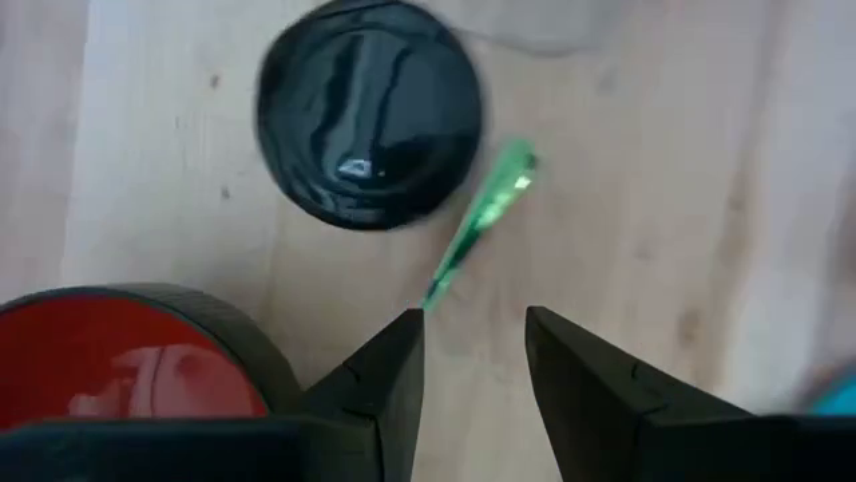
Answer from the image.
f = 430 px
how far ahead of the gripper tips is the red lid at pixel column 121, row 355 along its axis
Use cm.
2.7 centimetres along the approach axis.
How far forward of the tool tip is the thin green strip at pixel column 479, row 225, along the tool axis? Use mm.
Roughly 79 millimetres.
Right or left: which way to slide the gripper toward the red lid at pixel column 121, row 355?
Left, judging by the image.
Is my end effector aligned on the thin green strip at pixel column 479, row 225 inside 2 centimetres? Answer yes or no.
Yes.
